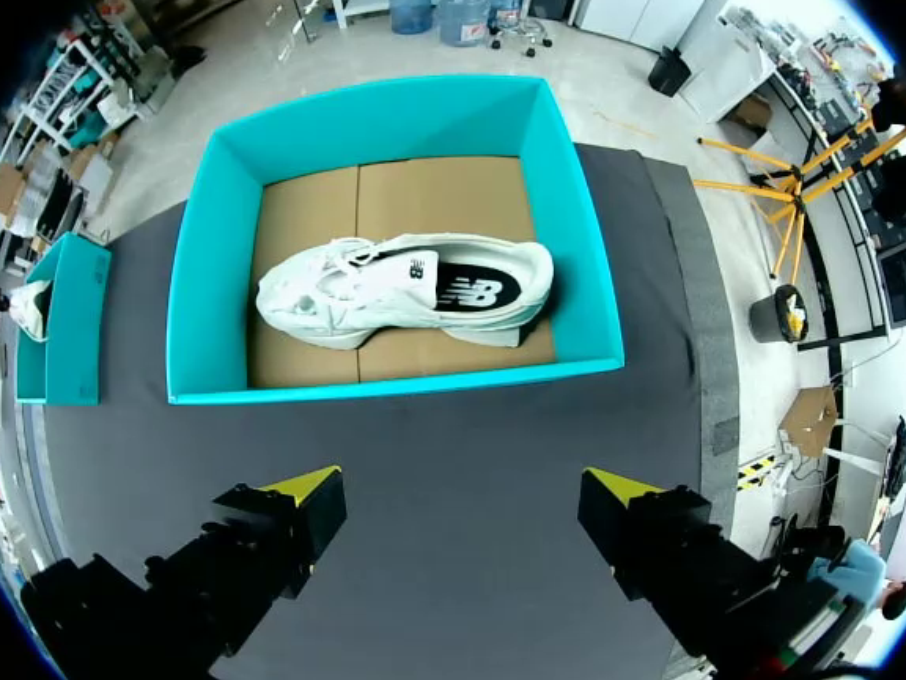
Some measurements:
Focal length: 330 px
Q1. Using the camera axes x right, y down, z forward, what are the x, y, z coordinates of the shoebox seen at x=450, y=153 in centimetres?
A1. (-1.7, -25.4, 36.6)

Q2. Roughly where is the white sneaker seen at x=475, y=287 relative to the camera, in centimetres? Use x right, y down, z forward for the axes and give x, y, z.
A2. (1.1, -6.1, 30.4)

